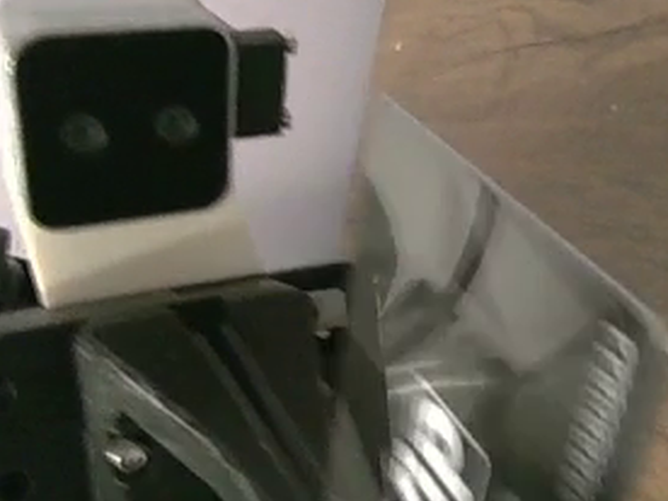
[request] Find the depth of the credit card at (485, 439). In centimetres, please. Roughly is fine.
[reply] 10
[request] Depth check: which is nearer the camera, the point at (129, 56) or the point at (422, 175)?
[reply] point at (422, 175)
[request] Depth check: is the point at (105, 78) in front of the point at (354, 49) from the camera's point of view? Write 1 for yes and 0 for no.
[reply] 1
